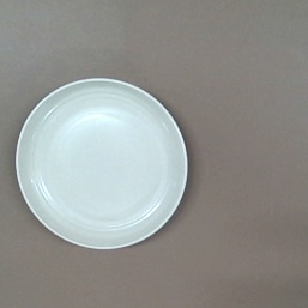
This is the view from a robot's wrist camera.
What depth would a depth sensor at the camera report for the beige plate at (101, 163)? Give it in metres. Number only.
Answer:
0.558
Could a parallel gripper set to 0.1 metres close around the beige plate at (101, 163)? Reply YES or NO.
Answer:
NO
